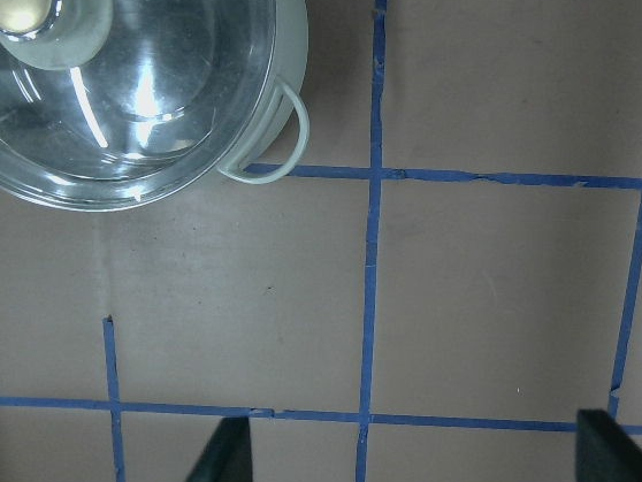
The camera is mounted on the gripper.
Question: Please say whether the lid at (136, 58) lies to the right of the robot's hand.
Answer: No.

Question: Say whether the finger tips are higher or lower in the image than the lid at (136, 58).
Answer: Lower.

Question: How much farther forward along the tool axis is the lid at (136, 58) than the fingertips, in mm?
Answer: 255 millimetres.

